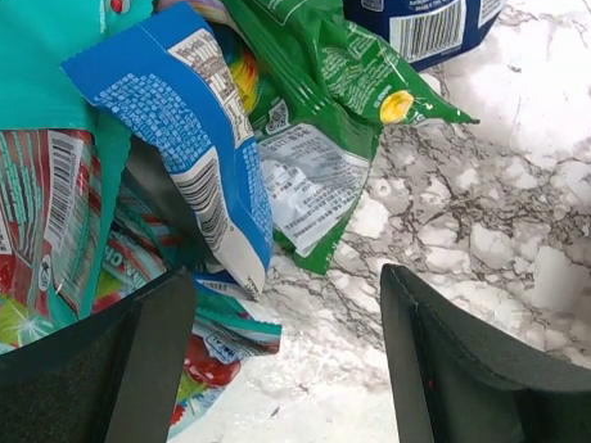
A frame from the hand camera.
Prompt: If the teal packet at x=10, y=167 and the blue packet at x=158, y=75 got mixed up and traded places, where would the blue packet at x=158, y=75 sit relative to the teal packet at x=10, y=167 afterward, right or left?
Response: left

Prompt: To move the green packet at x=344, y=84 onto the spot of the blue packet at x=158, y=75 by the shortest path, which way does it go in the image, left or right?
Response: left

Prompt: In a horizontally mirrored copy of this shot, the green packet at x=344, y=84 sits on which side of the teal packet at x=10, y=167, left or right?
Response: left

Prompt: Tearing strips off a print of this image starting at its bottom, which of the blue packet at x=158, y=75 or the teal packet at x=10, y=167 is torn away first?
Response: the teal packet

